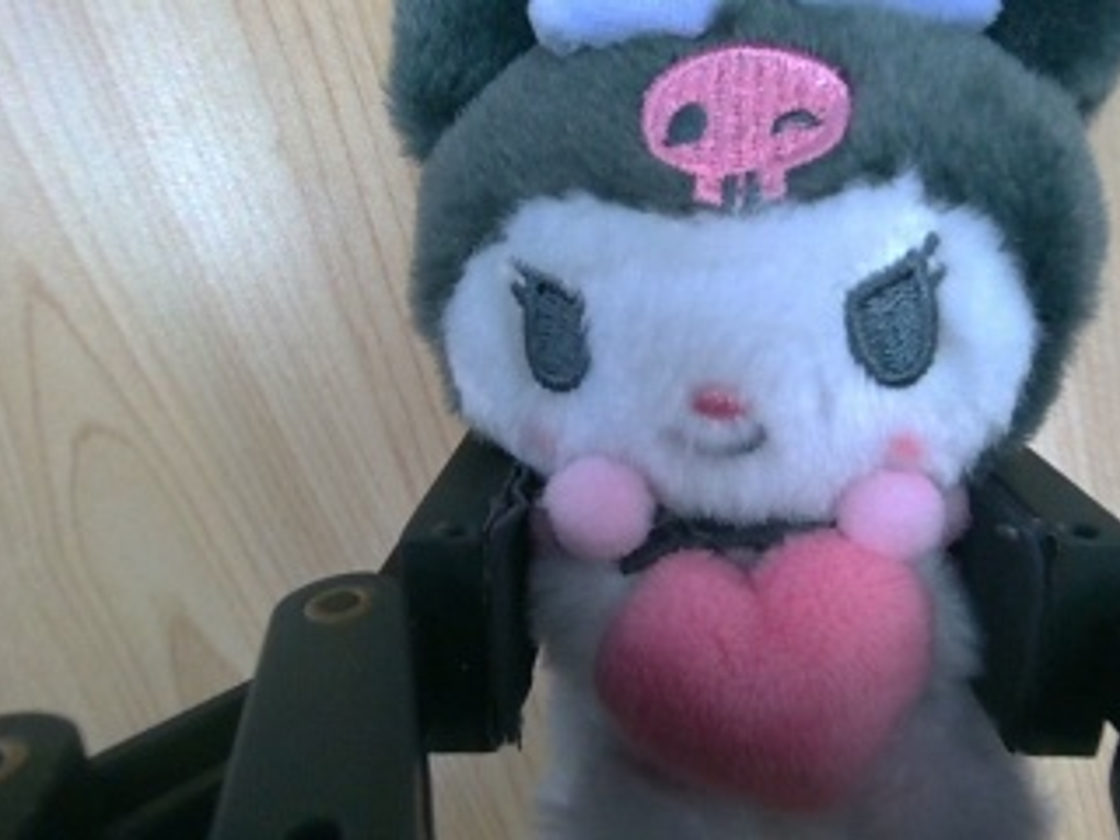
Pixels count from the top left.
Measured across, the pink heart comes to 2.5 centimeters.
